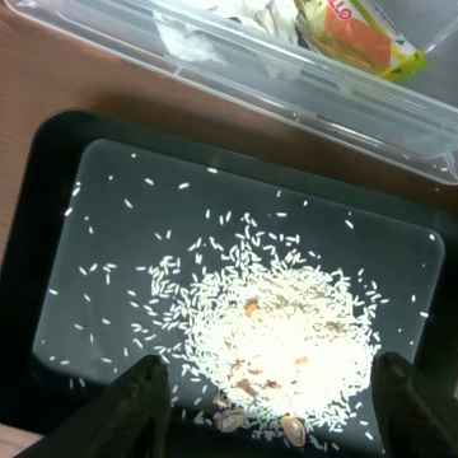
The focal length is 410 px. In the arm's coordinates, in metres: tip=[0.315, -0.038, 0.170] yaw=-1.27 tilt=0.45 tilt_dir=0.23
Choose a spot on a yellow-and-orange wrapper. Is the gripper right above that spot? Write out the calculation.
Yellow-and-orange wrapper: pixel (346, 27)
Going straight down, the gripper lands at: (256, 279)
Offset right in the image ≈ 0.055 m
Offset up in the image ≈ 0.157 m
Image right, in the arm's axes = (cos(yaw), sin(yaw)) = (cos(-1.27), sin(-1.27)) = (0.296, -0.955)
Image up, in the arm's axes = (-sin(yaw), cos(yaw)) = (0.955, 0.296)
Move = offset right × image right + offset up × image up = 0.055 × (0.296, -0.955) + 0.157 × (0.955, 0.296) = (0.166, -0.006) m
Goal = tip + move = (0.315, -0.038) + (0.166, -0.006) = (0.481, -0.044) m
Length of the move = √(0.166² + (-0.006)²) = 0.166 m
Lined up (within 0.02 m)? 0.166 ≥ 0.02, so no
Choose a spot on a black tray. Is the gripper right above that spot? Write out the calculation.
Black tray: pixel (29, 389)
Going straight down, the gripper lands at: (256, 279)
Offset right in the image ≈ -0.147 m
Offset up in the image ≈ -0.074 m
Image right, in the arm's axes = (cos(yaw), sin(yaw)) = (cos(-1.27), sin(-1.27)) = (0.296, -0.955)
Image up, in the arm's axes = (-sin(yaw), cos(yaw)) = (0.955, 0.296)
Move = offset right × image right + offset up × image up = -0.147 × (0.296, -0.955) + (-0.074) × (0.955, 0.296) = (-0.114, 0.118) m
Goal = tip + move = (0.315, -0.038) + (-0.114, 0.118) = (0.201, 0.080) m
Length of the move = √((-0.114)² + 0.118²) = 0.164 m
Lined up (within 0.02 m)? 0.164 ≥ 0.02, so no
